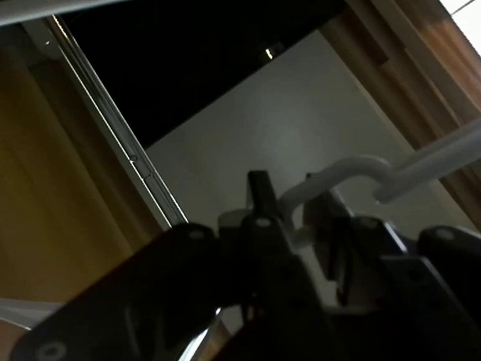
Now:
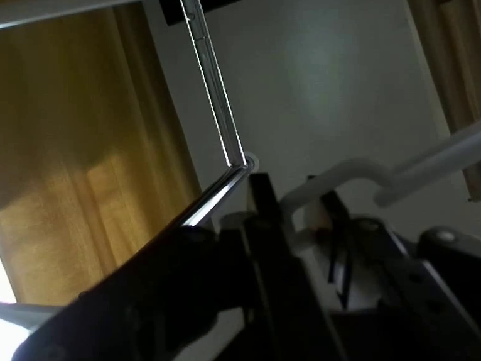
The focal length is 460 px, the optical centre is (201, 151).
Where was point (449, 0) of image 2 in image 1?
[387, 60]
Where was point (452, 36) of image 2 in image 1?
[402, 89]
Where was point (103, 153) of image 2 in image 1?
hidden
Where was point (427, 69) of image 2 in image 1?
[391, 124]
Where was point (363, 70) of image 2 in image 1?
[333, 140]
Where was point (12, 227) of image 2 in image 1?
out of view
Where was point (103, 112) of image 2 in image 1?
[92, 254]
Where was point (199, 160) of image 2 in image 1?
hidden
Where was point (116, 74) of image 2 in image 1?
[96, 213]
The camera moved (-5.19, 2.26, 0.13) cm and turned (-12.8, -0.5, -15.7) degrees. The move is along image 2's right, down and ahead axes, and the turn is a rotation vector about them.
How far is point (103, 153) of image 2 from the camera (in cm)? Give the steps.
Same point in image 1: hidden, so can't triangulate
Estimated depth ~ 154.8 cm
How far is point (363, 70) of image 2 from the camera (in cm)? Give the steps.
Same point in image 1: (333, 140)
Lens distortion: small
Corrected for the turn = (333, 140) rotated by (12.8, 0.5, 15.7) degrees = (352, 74)
Disparity in x = 352 - 363 = -11 px
Pixels from centre = 352 - 201 = 151 px
Depth = (focal length * move right - pixels from centre * move ahead) / disparity = (460 * (-5.19) - 151 * 0.13) / (-11) = (-2387.4 - 19.63) / (-11) = -2407.03 / (-11) = 218.8 cm
